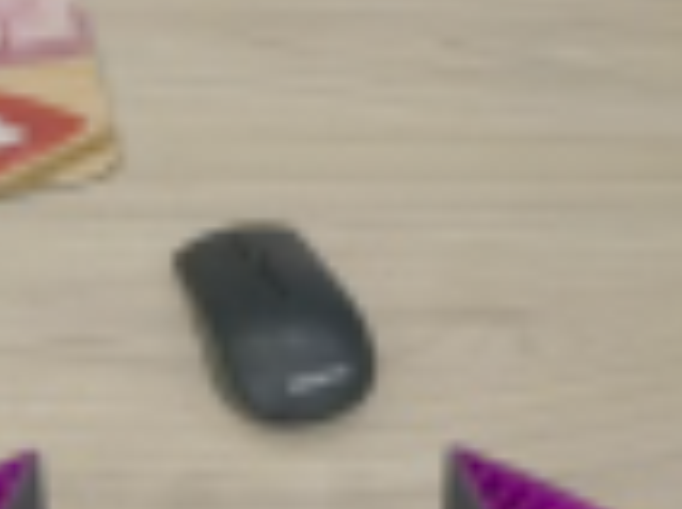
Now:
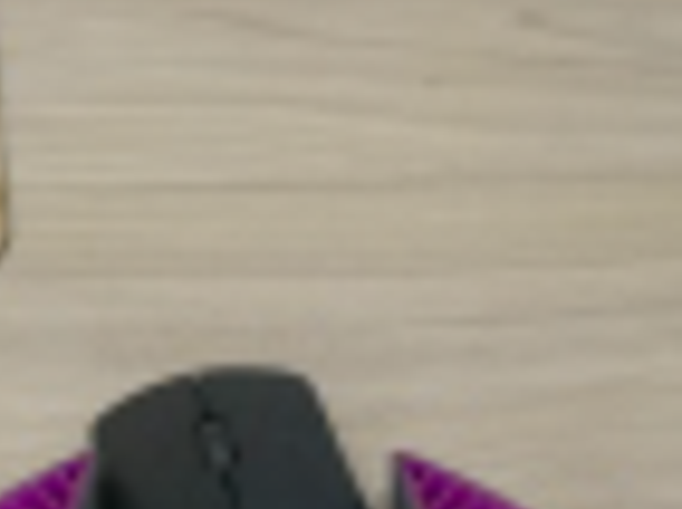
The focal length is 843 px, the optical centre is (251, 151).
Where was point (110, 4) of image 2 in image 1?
[172, 27]
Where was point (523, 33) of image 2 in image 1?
[447, 54]
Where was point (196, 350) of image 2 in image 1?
[241, 217]
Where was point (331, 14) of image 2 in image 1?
[319, 38]
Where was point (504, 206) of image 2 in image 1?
[425, 151]
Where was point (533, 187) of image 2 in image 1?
[444, 141]
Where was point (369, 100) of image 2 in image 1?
[343, 90]
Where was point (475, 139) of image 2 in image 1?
[409, 114]
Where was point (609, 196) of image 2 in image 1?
[494, 149]
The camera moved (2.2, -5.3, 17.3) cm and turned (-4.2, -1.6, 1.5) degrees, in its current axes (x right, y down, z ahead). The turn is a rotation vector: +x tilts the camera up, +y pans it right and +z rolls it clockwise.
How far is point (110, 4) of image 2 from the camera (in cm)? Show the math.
In image 1: (172, 27)
Lens distortion: small
Without the rotation = (172, 27) rotated by (4.2, 1.6, -1.5) degrees = (191, -35)
Disparity in x = 191 - 110 = 81 px
Pixels from centre = 191 - 251 = -60 px
Depth = (focal length × move right - pixels from centre × move ahead) / disparity = (843 × 2.2 - (-60) × 17.3) / 81 = (1854.6 - (-1038)) / 81 = 2892.6 / 81 = 35.7 cm
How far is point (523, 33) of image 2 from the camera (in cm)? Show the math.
In image 1: (447, 54)
Lens distortion: too large to triangulate
Depth ≈ 33.9 cm
